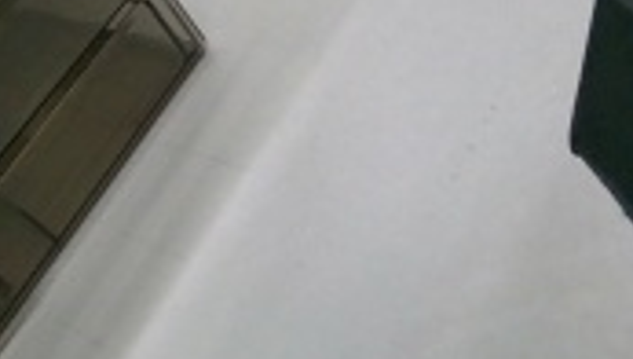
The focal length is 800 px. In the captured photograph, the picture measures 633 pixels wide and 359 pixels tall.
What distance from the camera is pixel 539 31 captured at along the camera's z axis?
0.217 metres

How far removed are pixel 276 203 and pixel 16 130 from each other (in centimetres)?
7.4

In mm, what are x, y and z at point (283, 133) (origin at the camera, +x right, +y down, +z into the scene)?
(-10, -14, 230)

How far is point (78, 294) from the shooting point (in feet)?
0.738

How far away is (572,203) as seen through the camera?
0.612 feet

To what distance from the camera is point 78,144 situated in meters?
0.230

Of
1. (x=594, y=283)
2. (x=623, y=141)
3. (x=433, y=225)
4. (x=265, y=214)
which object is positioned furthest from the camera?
(x=265, y=214)

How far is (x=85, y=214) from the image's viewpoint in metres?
0.238

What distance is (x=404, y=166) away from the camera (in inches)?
8.20

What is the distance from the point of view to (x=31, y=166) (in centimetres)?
21.9

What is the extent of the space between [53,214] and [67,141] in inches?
0.86

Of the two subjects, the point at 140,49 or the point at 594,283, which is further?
the point at 140,49

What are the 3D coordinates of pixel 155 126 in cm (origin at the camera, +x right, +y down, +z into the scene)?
(-5.2, -1.7, 25.3)

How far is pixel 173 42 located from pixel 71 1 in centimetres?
4.2

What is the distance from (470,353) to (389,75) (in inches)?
3.31

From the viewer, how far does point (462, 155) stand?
0.669ft

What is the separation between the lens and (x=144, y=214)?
233 millimetres

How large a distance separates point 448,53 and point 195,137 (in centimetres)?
7.9

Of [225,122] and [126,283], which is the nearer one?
[126,283]

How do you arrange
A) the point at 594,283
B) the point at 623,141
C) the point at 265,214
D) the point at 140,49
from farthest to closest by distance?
the point at 140,49 > the point at 265,214 > the point at 594,283 > the point at 623,141

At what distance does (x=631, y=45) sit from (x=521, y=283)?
9.2 centimetres

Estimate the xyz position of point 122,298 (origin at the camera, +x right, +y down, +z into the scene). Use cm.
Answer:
(-5.3, 3.2, 21.9)
